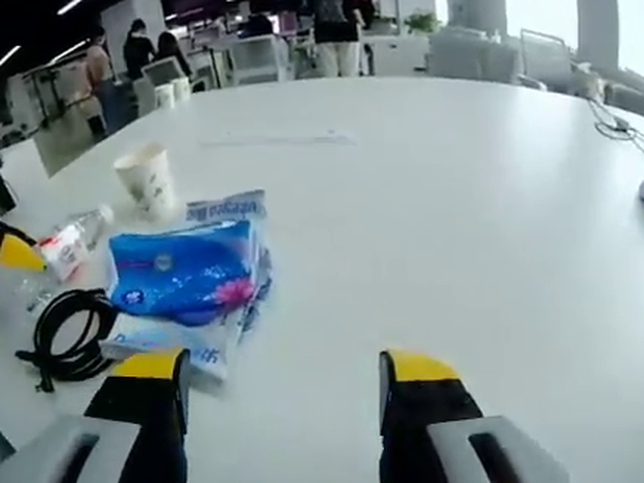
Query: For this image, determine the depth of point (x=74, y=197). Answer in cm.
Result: 45.0
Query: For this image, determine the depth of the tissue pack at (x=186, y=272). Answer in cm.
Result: 24.7
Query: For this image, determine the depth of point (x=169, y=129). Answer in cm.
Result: 70.1
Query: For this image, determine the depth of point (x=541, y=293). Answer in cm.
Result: 22.6
